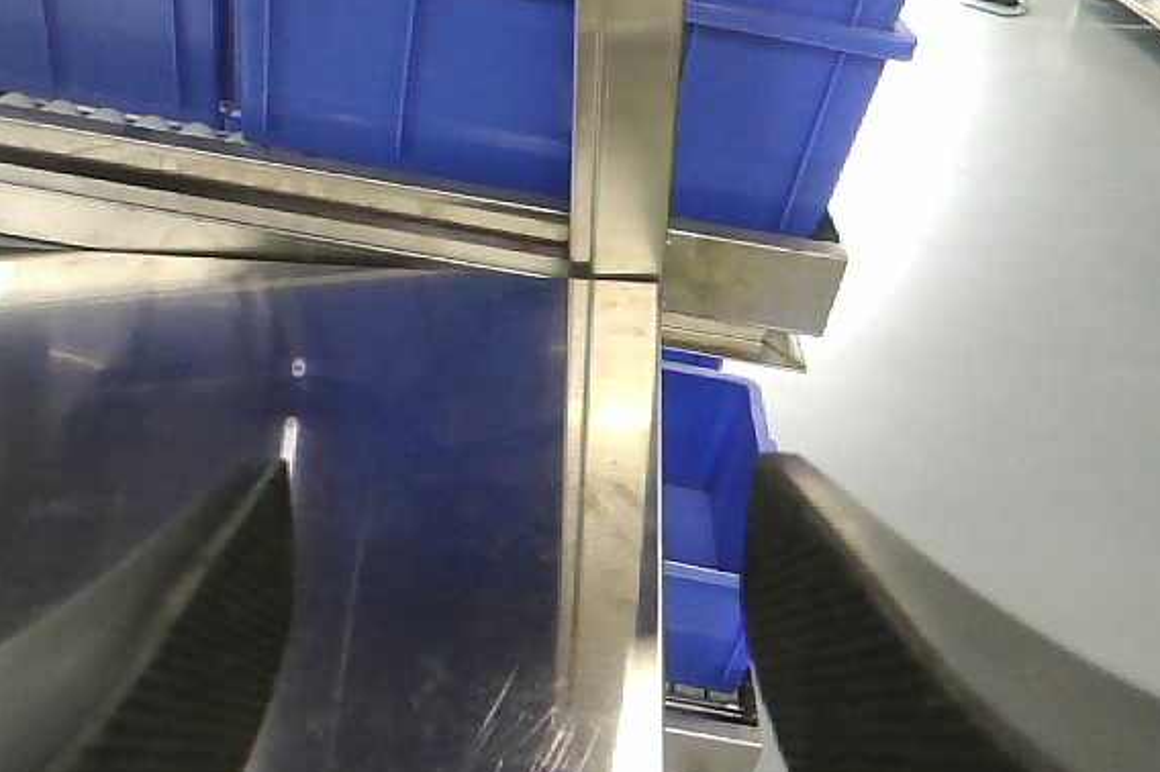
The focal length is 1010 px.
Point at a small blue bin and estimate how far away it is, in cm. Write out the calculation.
Pixel: (715, 433)
Edge pixels: (717, 372), (717, 689)
Apparent size = 689 − 372 = 317 px
True size ≈ 40.3 cm
Depth = focal length × true size ÷ apparent size = 1010 × 40.3 ÷ 317 = 128.4 cm
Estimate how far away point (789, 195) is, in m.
0.750
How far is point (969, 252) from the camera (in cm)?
246.1
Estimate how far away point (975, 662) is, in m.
0.076
